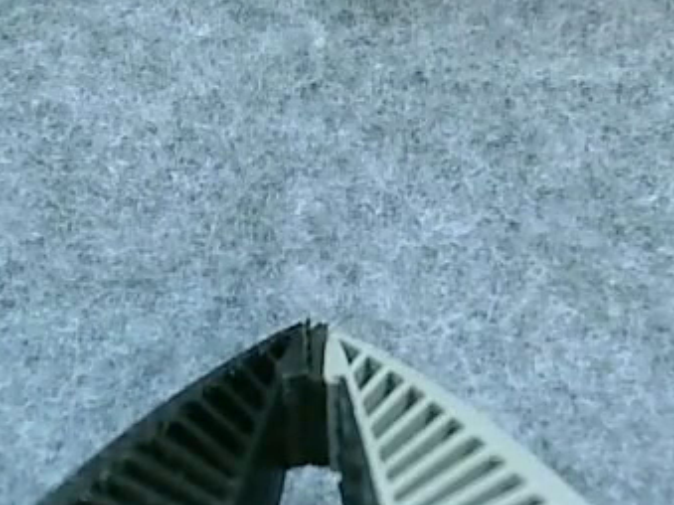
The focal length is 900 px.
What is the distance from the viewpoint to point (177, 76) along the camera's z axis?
0.146m

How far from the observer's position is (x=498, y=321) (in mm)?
139

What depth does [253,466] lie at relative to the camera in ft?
0.343

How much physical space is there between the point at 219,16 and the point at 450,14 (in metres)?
0.038

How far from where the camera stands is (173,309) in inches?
5.61

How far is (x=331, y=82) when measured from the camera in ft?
0.474

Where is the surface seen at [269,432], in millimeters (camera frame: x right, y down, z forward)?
(-8, 22, 112)

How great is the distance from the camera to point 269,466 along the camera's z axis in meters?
0.112

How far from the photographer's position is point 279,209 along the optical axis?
0.469ft

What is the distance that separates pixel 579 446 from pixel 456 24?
6.9 centimetres

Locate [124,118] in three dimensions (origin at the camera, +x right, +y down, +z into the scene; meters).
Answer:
(-0.035, -0.022, 0.146)

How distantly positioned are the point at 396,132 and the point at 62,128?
0.178 feet

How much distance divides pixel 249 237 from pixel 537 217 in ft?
0.150

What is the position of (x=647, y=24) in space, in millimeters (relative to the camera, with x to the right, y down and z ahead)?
(50, -37, 142)

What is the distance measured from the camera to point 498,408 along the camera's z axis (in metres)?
0.137

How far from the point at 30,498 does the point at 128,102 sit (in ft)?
0.208

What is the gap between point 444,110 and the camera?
0.468 feet
